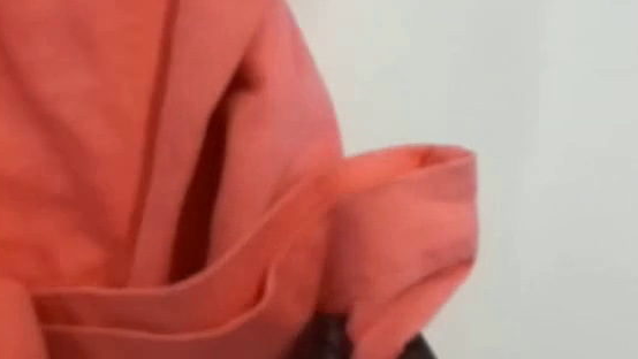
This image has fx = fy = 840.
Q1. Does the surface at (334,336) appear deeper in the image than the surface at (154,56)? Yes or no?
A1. no

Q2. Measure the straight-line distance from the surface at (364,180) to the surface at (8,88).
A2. 75mm

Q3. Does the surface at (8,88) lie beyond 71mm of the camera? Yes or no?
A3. yes

